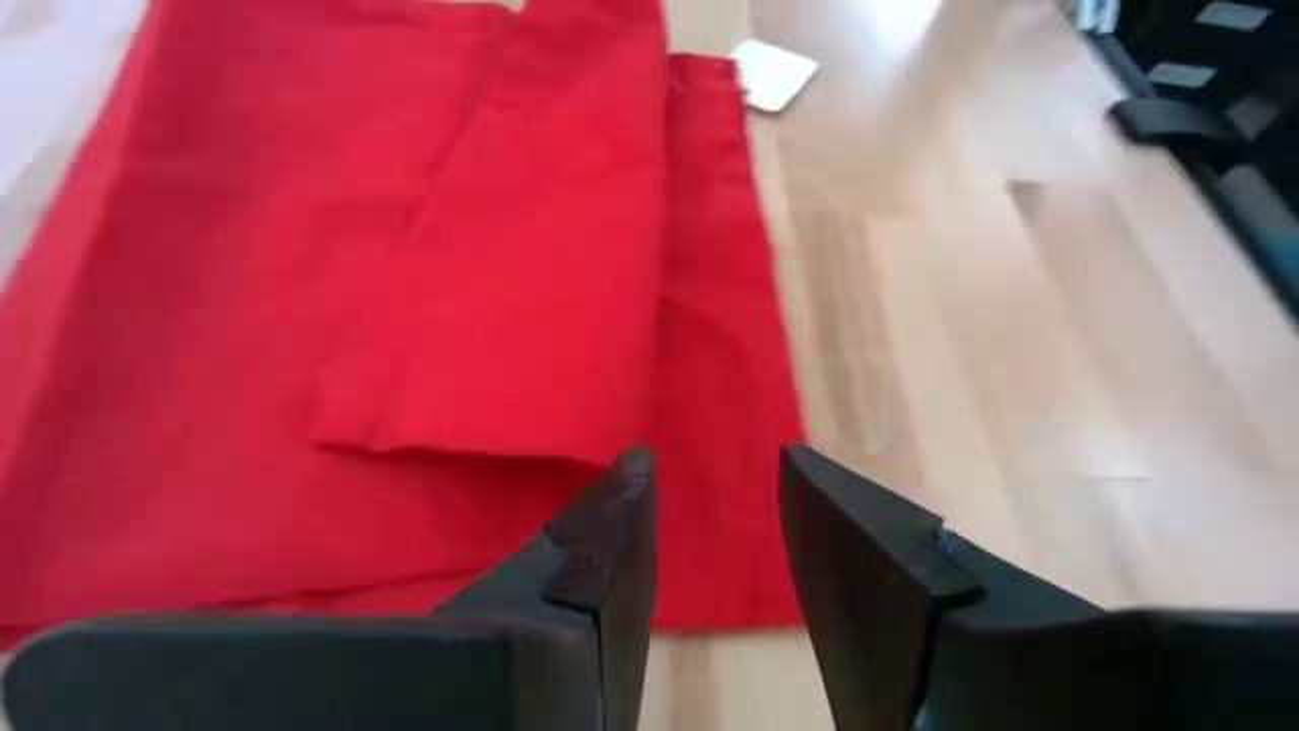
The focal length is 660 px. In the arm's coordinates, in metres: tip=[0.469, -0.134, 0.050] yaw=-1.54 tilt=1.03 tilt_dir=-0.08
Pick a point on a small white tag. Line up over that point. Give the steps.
Small white tag: at (778, 72)
Spot straight below the gripper: (663, 589)
Error right in the image ≈ 0.050 m
Error up in the image ≈ 0.223 m
Image right, in the arm's axes = (cos(yaw), sin(yaw)) = (cos(-1.54), sin(-1.54)) = (0.031, -1.000)
Image up, in the arm's axes = (-sin(yaw), cos(yaw)) = (1.000, 0.031)
Move = error right × image right + error up × image up = 0.050 × (0.031, -1.000) + 0.223 × (1.000, 0.031) = (0.225, -0.043) m
Goal = tip + move = (0.469, -0.134) + (0.225, -0.043) = (0.694, -0.177) m
Distance to move = √(0.225² + (-0.043)²) = 0.229 m
Lined up to begin with (within 0.02 m)? 0.229 ≥ 0.02, so no
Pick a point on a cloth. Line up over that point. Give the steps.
Cloth: at (390, 287)
Spot straight below the gripper: (663, 589)
Error right in the image ≈ -0.077 m
Error up in the image ≈ 0.077 m
Image right, in the arm's axes = (cos(yaw), sin(yaw)) = (cos(-1.54), sin(-1.54)) = (0.031, -1.000)
Image up, in the arm's axes = (-sin(yaw), cos(yaw)) = (1.000, 0.031)
Move = error right × image right + error up × image up = -0.077 × (0.031, -1.000) + 0.077 × (1.000, 0.031) = (0.075, 0.079) m
Goal = tip + move = (0.469, -0.134) + (0.075, 0.079) = (0.544, -0.055) m
Distance to move = √(0.075² + 0.079²) = 0.109 m
Lined up to begin with (within 0.02 m)? 0.109 ≥ 0.02, so no
